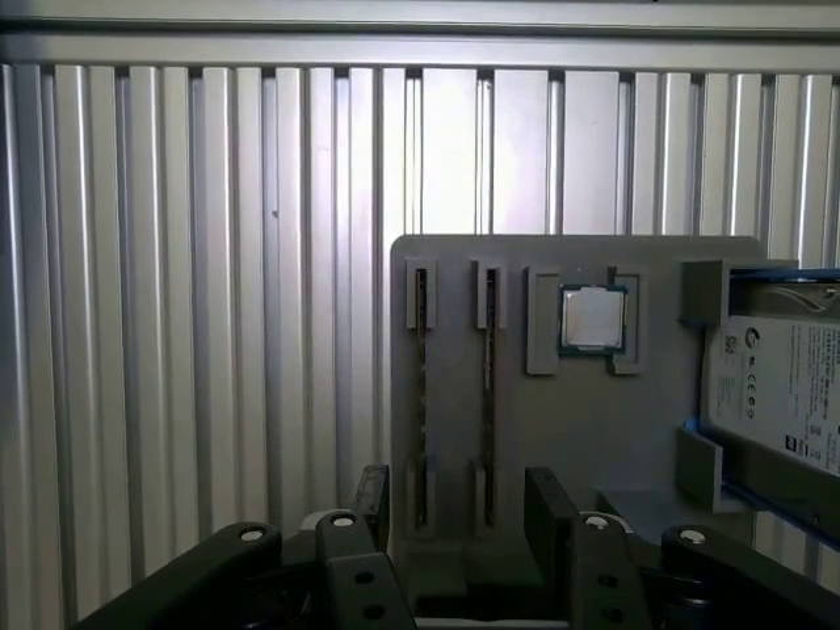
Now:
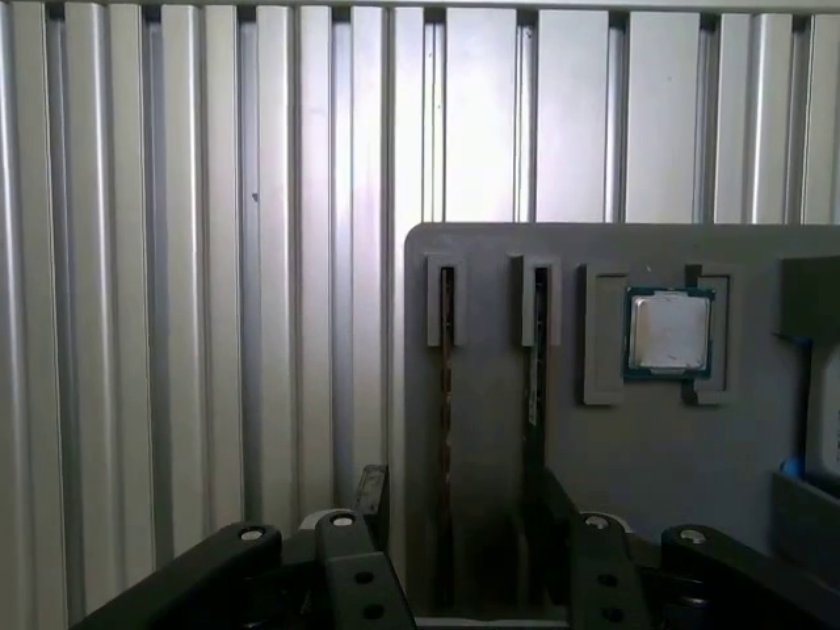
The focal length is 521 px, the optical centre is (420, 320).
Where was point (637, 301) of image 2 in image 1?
[567, 294]
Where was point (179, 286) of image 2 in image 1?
[216, 283]
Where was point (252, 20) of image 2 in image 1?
[272, 78]
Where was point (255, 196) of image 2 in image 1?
[275, 213]
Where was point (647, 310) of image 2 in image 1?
[575, 301]
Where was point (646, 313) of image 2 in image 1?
[574, 303]
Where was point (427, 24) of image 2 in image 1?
[408, 80]
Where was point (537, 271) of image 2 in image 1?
[488, 271]
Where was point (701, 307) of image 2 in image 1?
[617, 299]
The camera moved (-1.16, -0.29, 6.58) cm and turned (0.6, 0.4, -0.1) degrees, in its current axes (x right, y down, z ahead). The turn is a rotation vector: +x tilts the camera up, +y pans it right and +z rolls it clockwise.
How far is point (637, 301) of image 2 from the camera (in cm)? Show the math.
In image 1: (567, 294)
Lens distortion: small
Corrected for the turn = (567, 294) rotated by (-0.6, -0.4, 0.1) degrees = (563, 300)
Shift in x = 563 - 637 = -74 px
Pixels from centre = 563 - 420 = 143 px
Depth = (focal length * move right - pixels from centre * move ahead) / shift = (521 * (-1.16) - 143 * 6.58) / (-74) = (-604.36 - 940.94) / (-74) = -1545.3 / (-74) = 20.9 cm
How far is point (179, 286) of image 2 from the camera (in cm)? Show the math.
In image 1: (216, 283)
Lens distortion: small
Corrected for the turn = (216, 283) rotated by (-0.6, -0.4, 0.1) degrees = (212, 288)
Shift in x = 212 - 179 = 33 px
Pixels from centre = 212 - 420 = -208 px
Depth = (focal length * move right - pixels from centre * move ahead) / shift = (521 * (-1.16) - (-208) * 6.58) / 33 = (-604.36 - (-1368.64)) / 33 = 764.28 / 33 = 23.2 cm
